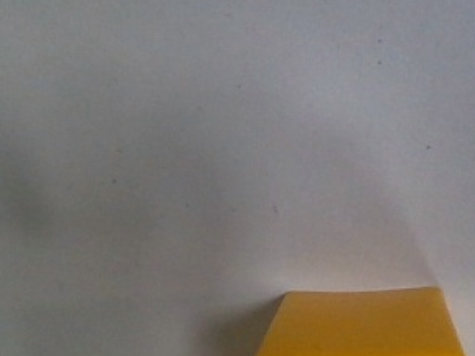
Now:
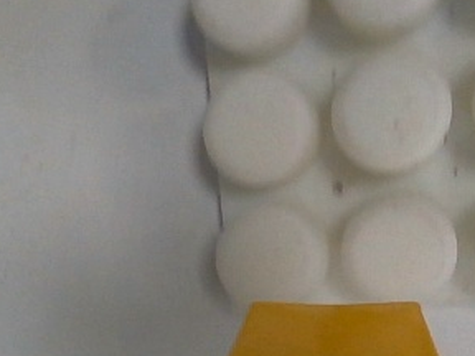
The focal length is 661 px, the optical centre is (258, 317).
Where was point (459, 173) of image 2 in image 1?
out of view
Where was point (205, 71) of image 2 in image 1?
out of view
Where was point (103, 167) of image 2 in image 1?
out of view
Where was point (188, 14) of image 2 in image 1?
out of view
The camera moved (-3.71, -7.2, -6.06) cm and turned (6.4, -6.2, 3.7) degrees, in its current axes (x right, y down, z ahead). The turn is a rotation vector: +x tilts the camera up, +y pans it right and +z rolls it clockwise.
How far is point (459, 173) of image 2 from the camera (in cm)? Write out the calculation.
Same point in image 1: out of view, so can't triangulate
Estimated depth ≈ 15.6 cm
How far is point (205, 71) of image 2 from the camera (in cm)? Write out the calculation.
Same point in image 1: out of view, so can't triangulate
Estimated depth ≈ 17.9 cm
